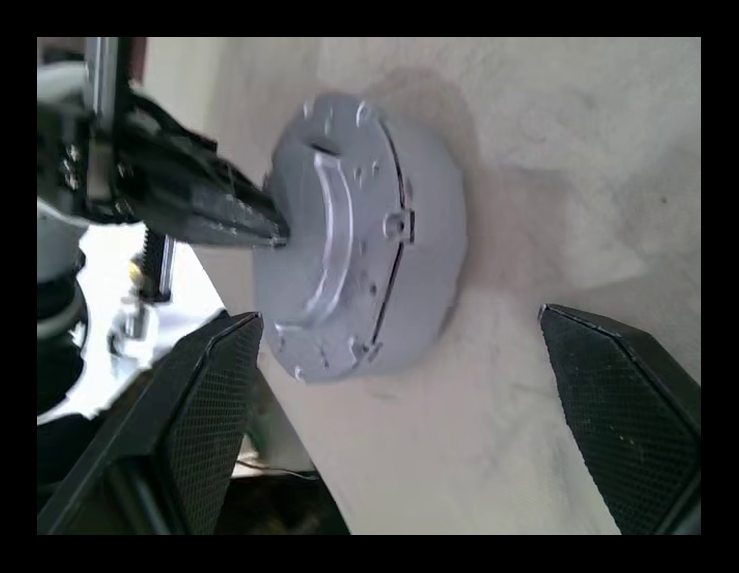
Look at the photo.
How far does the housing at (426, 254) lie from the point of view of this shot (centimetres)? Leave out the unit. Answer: 10.6
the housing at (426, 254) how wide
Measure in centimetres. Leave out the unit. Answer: 5.4
